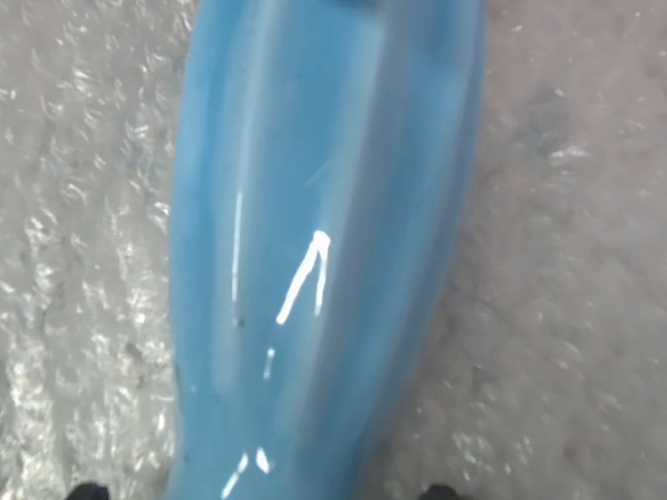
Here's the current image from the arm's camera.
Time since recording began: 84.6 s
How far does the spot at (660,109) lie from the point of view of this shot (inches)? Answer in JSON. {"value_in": 6.0}
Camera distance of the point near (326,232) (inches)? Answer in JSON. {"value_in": 3.2}
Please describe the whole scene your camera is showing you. A glossy, light blue object with lengthwise ridges fills the middle of my view, narrowing toward the bottom. It is on a greyish, bumpy surface that catches the light, and bright reflections show on its smooth finish. Small dark tips are just visible at the bottom edge.
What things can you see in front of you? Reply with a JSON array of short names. ["glossy ridged object", "bumpy translucent sheet", "dark gripper tips"]
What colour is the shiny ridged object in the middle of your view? Light blue
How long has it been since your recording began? 84.6 seconds
